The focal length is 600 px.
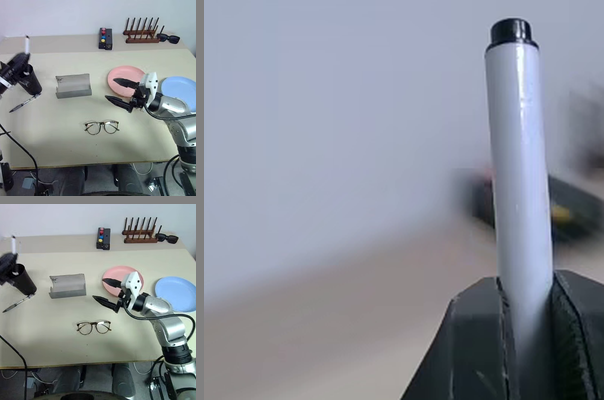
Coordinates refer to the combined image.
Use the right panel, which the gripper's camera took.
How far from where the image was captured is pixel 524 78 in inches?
3.84

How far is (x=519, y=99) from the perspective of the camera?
97mm

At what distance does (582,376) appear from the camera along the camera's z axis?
0.065 metres

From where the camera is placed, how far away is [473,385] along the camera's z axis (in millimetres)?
65

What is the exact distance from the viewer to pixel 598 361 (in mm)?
66

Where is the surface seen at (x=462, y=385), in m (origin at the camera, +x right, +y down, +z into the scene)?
(0.007, 0.021, 0.066)

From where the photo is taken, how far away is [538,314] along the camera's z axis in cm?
8.6

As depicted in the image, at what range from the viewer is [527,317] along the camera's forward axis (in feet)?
0.284

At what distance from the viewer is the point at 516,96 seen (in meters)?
0.097

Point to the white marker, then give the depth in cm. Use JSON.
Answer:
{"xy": [516, 151], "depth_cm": 9.5}

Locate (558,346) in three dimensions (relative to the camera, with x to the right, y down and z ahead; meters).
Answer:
(0.021, 0.020, 0.079)
